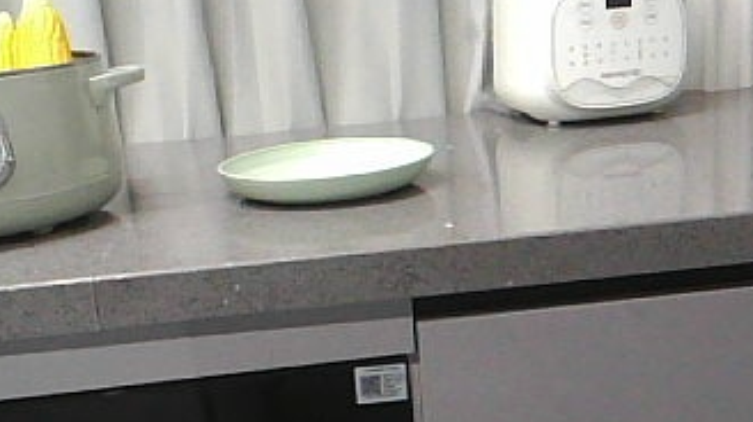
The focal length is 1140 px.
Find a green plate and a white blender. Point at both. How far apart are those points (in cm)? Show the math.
Green plate: at (274, 173), depth ≈ 103.5 cm
White blender: at (616, 17), depth ≈ 117.6 cm
Difference across the image ≈ 38.2 cm
Depth difference = 117.6 − 103.5 = 14.1 cm
Distance = √(difference across the image² + depth difference²) = √(38.2² + 14.1²) = 40.7 cm
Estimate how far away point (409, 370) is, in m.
0.850
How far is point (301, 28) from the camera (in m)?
1.363
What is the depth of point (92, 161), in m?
0.949
